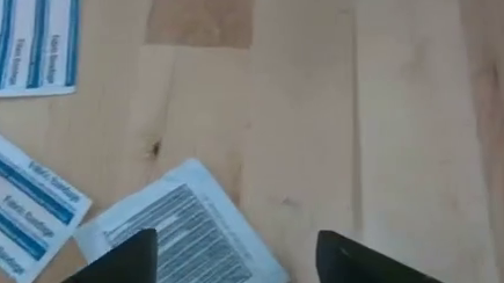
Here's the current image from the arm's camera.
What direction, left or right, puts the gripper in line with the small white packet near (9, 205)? left
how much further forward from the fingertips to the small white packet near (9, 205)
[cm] ~2.7 centimeters
